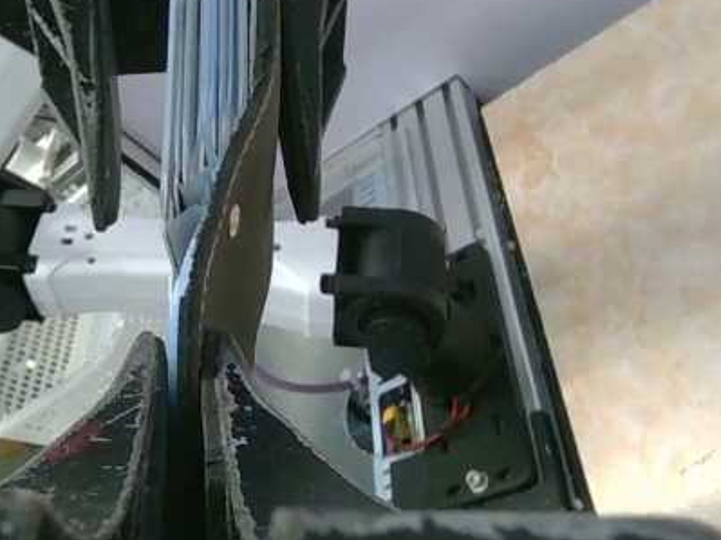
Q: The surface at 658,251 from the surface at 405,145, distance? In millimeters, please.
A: 288 millimeters
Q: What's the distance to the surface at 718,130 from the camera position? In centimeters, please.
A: 55.6 centimeters
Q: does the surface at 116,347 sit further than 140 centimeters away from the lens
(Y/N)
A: N
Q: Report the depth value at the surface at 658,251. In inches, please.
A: 21.1 inches
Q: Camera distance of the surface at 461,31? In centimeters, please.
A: 73.1 centimeters
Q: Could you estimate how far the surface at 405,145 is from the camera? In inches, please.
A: 30.0 inches
